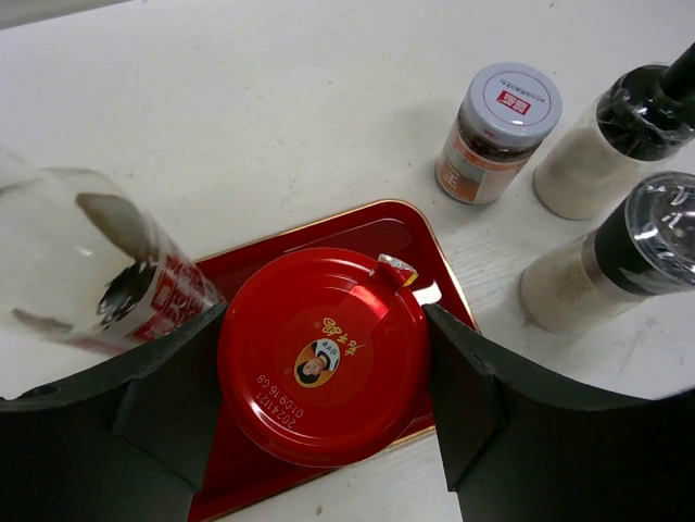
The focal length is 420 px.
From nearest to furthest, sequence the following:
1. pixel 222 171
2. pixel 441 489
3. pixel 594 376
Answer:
pixel 441 489, pixel 594 376, pixel 222 171

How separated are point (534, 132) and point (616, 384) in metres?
0.194

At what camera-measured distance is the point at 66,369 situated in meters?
0.301

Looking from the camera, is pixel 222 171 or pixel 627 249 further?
pixel 222 171

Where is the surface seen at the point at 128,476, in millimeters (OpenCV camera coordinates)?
(-39, 38, 77)

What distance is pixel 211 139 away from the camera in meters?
0.367

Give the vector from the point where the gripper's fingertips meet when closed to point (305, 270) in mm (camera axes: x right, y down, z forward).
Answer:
(-6, -16, -15)

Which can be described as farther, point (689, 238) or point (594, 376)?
point (594, 376)

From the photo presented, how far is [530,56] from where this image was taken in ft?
1.348

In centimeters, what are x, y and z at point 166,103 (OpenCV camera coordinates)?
(-15.5, -14.7, 37.8)

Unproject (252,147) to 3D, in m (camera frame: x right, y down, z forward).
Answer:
(-0.075, -0.103, 0.366)

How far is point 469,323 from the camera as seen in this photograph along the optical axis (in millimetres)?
304

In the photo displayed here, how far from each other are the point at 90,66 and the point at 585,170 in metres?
0.433

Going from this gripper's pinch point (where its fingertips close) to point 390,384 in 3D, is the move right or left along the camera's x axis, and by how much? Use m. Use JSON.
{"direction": "right", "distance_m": 0.020}

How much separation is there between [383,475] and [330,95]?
0.317 meters

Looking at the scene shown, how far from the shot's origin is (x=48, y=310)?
13.9 cm

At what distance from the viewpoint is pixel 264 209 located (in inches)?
13.63

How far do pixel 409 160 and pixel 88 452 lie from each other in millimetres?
340

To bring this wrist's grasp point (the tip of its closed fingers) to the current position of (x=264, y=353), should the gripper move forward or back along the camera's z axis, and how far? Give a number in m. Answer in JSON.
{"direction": "back", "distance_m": 0.023}

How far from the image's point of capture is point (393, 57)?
1.325 feet

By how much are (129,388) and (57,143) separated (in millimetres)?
372

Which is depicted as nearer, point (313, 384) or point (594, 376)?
point (313, 384)

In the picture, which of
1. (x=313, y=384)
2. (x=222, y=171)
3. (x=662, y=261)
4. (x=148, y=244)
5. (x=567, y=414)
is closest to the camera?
(x=567, y=414)

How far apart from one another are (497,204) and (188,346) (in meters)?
0.310

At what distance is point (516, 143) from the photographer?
0.270 m

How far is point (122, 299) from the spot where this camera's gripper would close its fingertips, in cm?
7.5

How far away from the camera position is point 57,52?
0.393m
